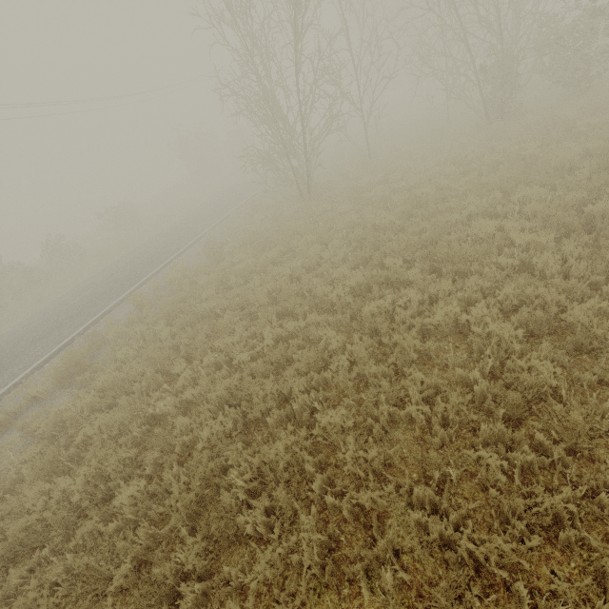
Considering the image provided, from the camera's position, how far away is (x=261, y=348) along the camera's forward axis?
714 cm

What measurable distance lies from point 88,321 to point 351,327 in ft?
35.9

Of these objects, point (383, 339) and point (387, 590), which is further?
point (383, 339)

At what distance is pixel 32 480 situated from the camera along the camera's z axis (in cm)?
538

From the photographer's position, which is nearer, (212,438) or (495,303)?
(212,438)

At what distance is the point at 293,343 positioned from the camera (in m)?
6.53

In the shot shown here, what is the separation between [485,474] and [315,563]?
7.01ft

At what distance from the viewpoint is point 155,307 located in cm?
1115

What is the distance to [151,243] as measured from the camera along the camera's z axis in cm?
2016

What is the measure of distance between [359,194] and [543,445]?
37.6 ft

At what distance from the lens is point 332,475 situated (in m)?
4.09

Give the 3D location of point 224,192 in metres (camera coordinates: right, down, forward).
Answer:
(-7.50, -10.43, 28.41)

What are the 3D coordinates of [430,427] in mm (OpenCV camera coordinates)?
(1766, 1726, 4266)

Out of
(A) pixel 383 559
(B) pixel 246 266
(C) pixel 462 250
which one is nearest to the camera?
(A) pixel 383 559

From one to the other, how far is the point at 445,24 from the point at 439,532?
59.1 ft

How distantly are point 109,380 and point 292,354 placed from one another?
4.29m

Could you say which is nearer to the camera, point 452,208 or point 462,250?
point 462,250

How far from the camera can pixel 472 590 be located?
2.73 meters

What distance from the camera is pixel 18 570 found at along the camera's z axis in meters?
4.32

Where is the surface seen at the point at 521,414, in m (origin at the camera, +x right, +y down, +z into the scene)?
(2.77, 1.40, 3.88)

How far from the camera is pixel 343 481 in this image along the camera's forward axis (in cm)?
398

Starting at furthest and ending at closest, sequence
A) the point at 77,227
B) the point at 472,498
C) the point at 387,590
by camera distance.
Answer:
the point at 77,227 → the point at 472,498 → the point at 387,590

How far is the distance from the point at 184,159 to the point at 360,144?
2633 cm
